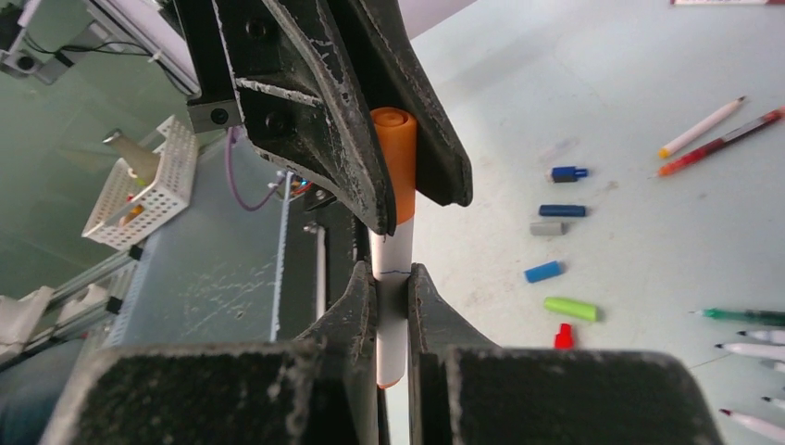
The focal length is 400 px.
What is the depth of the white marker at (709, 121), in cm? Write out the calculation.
True size ≈ 9.1 cm
Edge pixels: (659, 156), (744, 98)
Apparent size = sqrt((744 - 659)^2 + (156 - 98)^2) = 103 px
Depth = focal length * true size / apparent size = 400 * 9.1 / 103 = 35.3 cm
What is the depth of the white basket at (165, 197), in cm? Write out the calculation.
True size ≈ 30.8 cm
Edge pixels: (88, 237), (198, 145)
Apparent size = sqrt((198 - 88)^2 + (237 - 145)^2) = 143 px
Depth = focal length * true size / apparent size = 400 * 30.8 / 143 = 86.2 cm
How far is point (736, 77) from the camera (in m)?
0.378
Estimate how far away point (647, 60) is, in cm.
44.2
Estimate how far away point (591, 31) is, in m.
0.516
